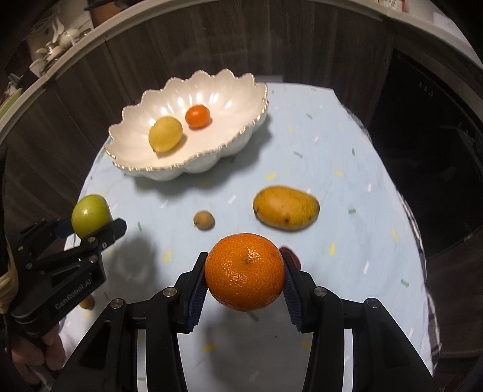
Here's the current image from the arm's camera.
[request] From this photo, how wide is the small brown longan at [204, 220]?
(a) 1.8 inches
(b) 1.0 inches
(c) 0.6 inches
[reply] b
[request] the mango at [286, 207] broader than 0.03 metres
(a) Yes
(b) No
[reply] a
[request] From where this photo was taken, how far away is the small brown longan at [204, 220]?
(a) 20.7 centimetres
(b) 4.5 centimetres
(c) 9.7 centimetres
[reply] a
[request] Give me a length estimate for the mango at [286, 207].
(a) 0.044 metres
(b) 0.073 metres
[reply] b
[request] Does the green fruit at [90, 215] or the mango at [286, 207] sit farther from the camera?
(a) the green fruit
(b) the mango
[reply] b
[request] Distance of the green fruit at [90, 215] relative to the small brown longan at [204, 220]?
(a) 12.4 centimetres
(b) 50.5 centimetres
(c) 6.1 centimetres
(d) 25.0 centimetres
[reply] a
